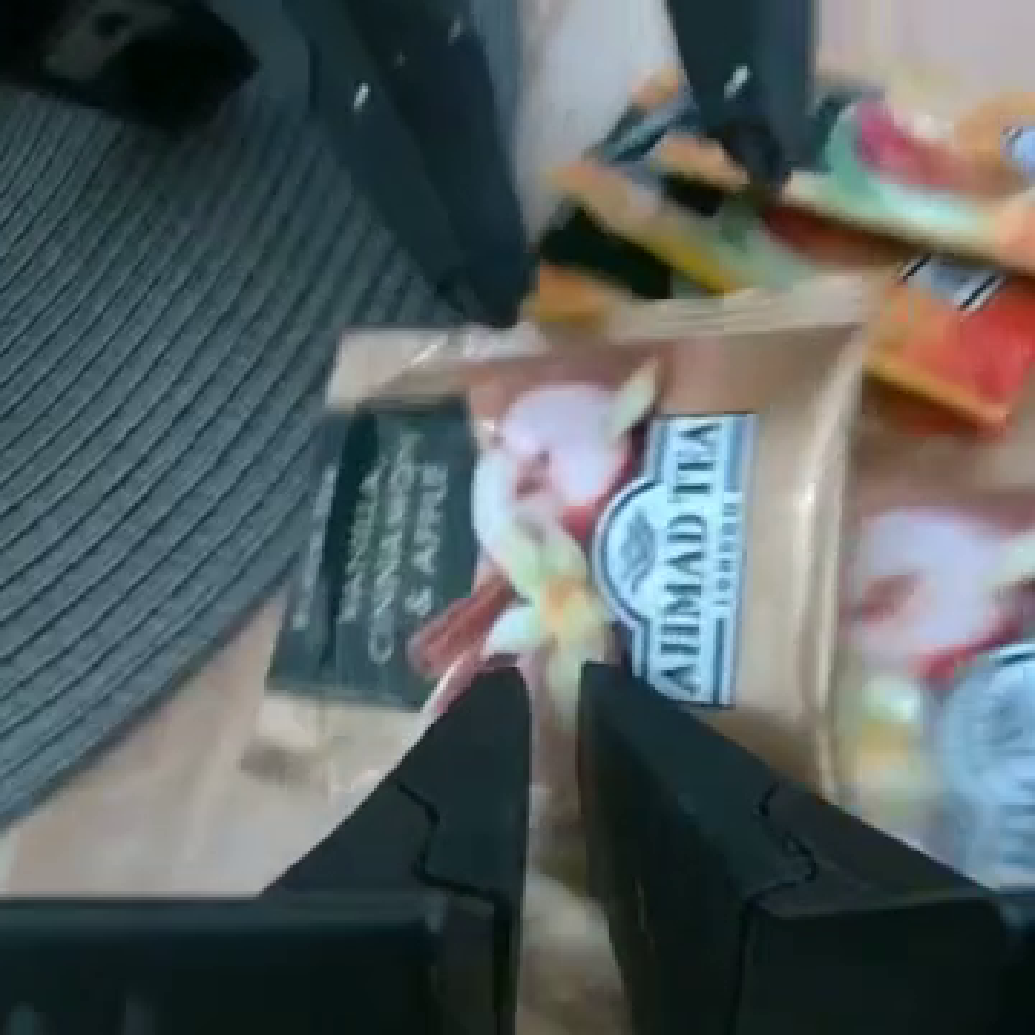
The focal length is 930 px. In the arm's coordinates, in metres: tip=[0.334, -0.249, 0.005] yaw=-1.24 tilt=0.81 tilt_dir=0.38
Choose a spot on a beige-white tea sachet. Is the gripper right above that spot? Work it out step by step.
Beige-white tea sachet: pixel (593, 530)
Going straight down, the gripper lands at: (541, 712)
Gap right in the picture ≈ 0.006 m
Gap up in the picture ≈ 0.016 m
Picture right, in the arm's axes = (cos(yaw), sin(yaw)) = (cos(-1.24), sin(-1.24)) = (0.325, -0.946)
Picture up, in the arm's axes = (-sin(yaw), cos(yaw)) = (0.946, 0.325)
Move = gap right * picture right + gap up * picture up = 0.006 * (0.325, -0.946) + 0.016 * (0.946, 0.325) = (0.017, 0.000) m
Goal = tip + move = (0.334, -0.249) + (0.017, 0.000) = (0.351, -0.249) m
Distance to move = sqrt(0.017^2 + 0.000^2) = 0.017 m
Lined up (within 0.02 m)? 0.017 < 0.02, so yes
